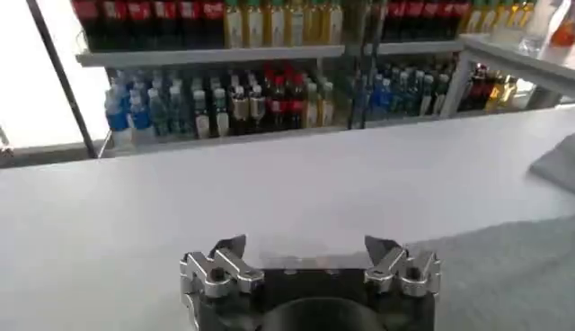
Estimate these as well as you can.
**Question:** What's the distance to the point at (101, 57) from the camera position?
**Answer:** 90.8 cm.

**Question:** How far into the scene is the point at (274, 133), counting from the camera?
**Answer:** 119.7 cm.

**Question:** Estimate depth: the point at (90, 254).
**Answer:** 23.0 cm.

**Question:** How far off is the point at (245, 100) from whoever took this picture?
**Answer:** 110.9 cm.

